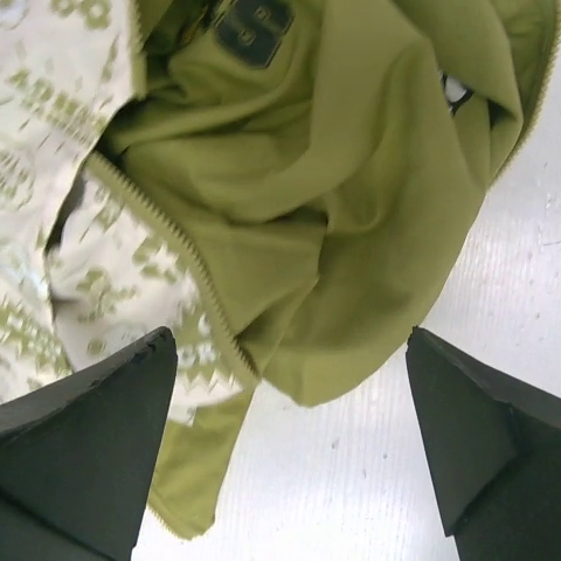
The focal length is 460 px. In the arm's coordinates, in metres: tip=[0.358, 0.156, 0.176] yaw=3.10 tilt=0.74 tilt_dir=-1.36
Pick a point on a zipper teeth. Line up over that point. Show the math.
Zipper teeth: at (534, 119)
Going straight down, the gripper lands at: (336, 283)
Offset right in the picture ≈ 0.102 m
Offset up in the picture ≈ 0.089 m
Picture right, in the arm's axes = (cos(yaw), sin(yaw)) = (cos(3.10), sin(3.10)) = (-0.999, 0.042)
Picture up, in the arm's axes = (-sin(yaw), cos(yaw)) = (-0.042, -0.999)
Move = offset right * picture right + offset up * picture up = 0.102 * (-0.999, 0.042) + 0.089 * (-0.042, -0.999) = (-0.106, -0.085) m
Goal = tip + move = (0.358, 0.156) + (-0.106, -0.085) = (0.252, 0.071) m
Distance to move = sqrt((-0.106)^2 + (-0.085)^2) = 0.136 m
Lined up to begin with (within 0.02 m)? 0.136 >= 0.02, so no
